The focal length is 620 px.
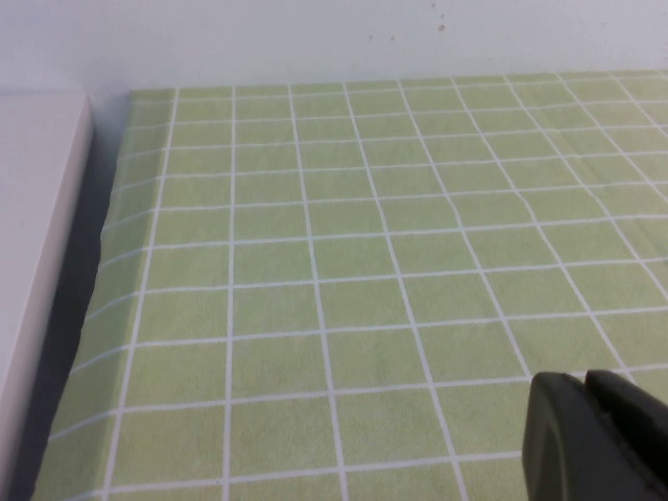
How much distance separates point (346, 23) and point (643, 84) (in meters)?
0.26

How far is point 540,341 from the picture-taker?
312 millimetres

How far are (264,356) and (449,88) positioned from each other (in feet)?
1.04

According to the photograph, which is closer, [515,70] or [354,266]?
[354,266]

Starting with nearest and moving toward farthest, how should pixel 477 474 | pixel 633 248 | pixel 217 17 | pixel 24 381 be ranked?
pixel 477 474, pixel 24 381, pixel 633 248, pixel 217 17

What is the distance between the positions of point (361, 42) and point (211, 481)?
1.222ft

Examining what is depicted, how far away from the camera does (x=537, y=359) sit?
30.3 centimetres

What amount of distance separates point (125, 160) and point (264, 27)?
0.498 ft

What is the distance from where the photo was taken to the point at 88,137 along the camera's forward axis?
0.48 meters

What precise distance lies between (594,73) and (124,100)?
39.9 centimetres

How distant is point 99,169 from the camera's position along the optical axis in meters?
0.53

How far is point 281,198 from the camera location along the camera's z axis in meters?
0.40

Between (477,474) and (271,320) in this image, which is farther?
(271,320)

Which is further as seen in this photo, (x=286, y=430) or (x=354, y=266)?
(x=354, y=266)

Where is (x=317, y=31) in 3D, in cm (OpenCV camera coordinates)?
(-1.4, -17.5, 49.5)

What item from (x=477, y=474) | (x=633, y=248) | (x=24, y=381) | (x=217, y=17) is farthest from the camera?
(x=217, y=17)

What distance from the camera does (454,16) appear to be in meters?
0.51

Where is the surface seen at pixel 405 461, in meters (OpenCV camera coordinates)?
(0.029, 0.087, 0.260)

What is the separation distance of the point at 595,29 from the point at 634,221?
0.805 feet

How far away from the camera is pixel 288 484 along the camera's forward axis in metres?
0.25

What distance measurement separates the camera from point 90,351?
1.001ft

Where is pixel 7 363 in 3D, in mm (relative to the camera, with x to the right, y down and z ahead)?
(-155, 53, 299)

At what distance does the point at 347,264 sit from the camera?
13.89 inches
